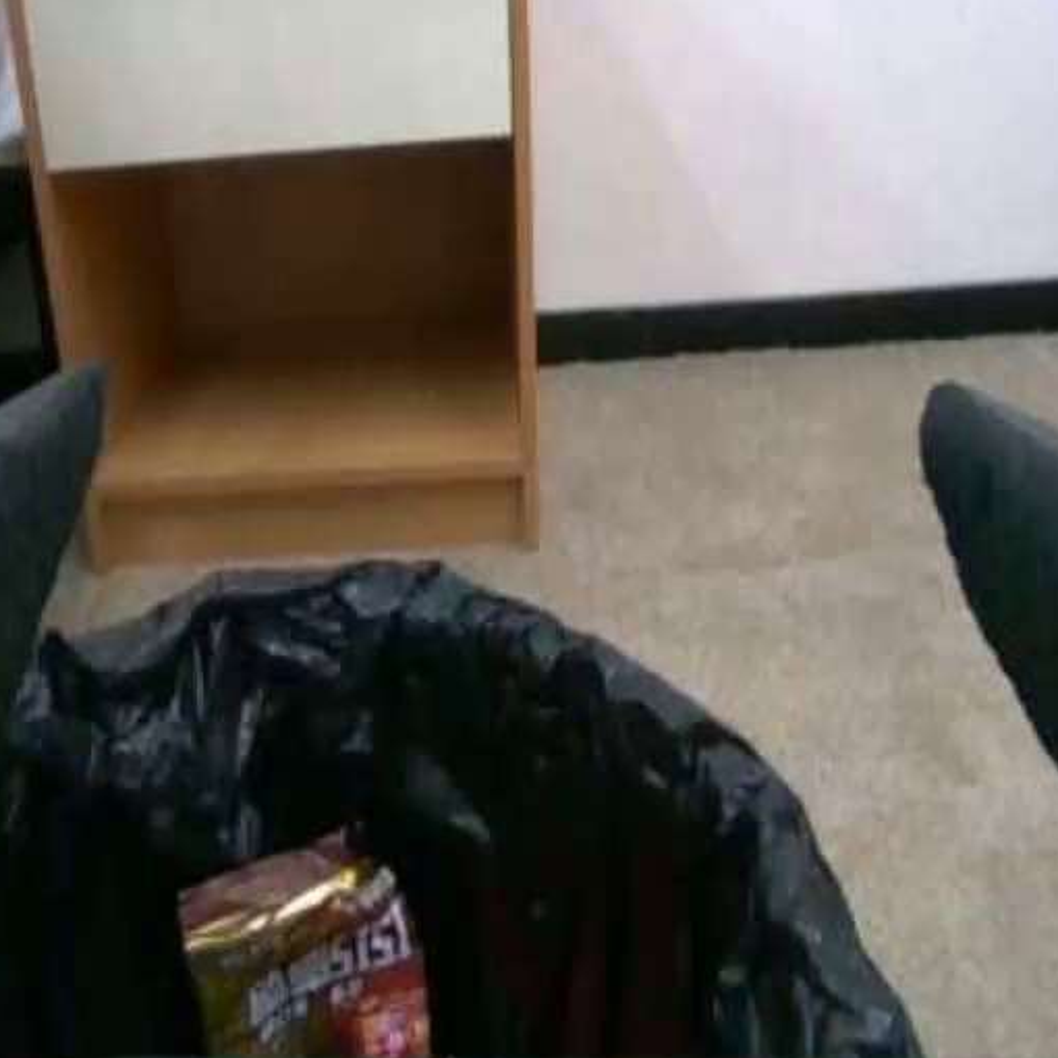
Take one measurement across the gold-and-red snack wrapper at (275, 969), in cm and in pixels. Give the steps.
True size ≈ 7.3 cm
Opposite edges: (193, 988), (418, 938)
Size in the image = √((418 - 193)² + (988 - 938)²) = 230 px
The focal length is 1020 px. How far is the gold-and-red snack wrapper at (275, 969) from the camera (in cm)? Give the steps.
Depth = focal length · true size / size in the image = 1020 · 7.3 / 230 = 32.4 cm
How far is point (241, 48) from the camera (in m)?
0.759
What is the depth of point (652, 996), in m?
0.291
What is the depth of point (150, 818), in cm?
30.6
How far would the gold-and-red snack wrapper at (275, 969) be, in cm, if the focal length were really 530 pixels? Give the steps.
Depth = focal length · true size / size in the image = 530 · 7.3 / 230 = 16.8 cm
